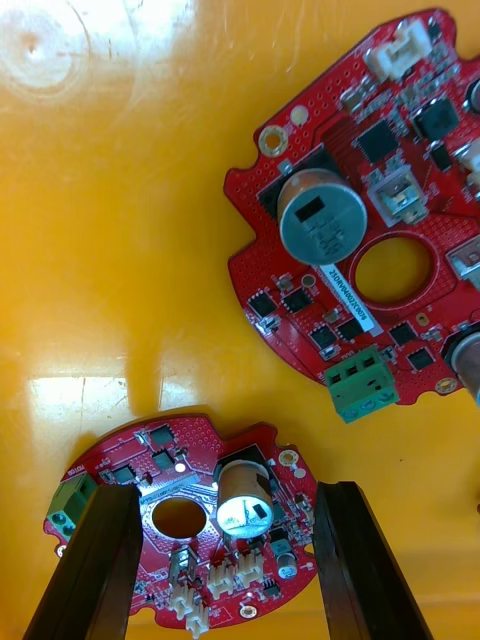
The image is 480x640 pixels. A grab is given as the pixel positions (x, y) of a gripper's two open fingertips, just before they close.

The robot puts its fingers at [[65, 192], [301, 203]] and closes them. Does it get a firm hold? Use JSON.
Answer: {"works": false, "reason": "finger_hits_object"}

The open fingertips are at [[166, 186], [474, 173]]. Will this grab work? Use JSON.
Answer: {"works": true}

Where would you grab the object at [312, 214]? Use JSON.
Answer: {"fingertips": [[231, 240], [409, 167]]}

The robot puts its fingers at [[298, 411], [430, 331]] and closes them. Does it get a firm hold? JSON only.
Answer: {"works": true}

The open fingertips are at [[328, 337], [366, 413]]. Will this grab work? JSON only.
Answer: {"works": true}

